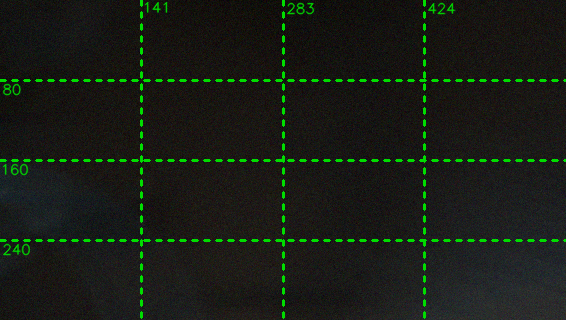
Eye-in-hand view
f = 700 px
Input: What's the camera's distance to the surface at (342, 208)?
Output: Close to 0.277 metres.
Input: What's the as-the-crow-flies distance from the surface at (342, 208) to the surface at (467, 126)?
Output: I get 0.061 metres.
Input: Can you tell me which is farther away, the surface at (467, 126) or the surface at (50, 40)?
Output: The surface at (50, 40), by depth.
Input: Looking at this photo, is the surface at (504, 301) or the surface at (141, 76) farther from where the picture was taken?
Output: The surface at (141, 76) lies farther out.
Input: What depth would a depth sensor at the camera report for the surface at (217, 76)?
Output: 0.313 metres from the camera.
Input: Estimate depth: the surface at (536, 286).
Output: It's about 0.231 metres away.
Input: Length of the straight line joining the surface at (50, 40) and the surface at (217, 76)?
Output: 0.117 metres or so.
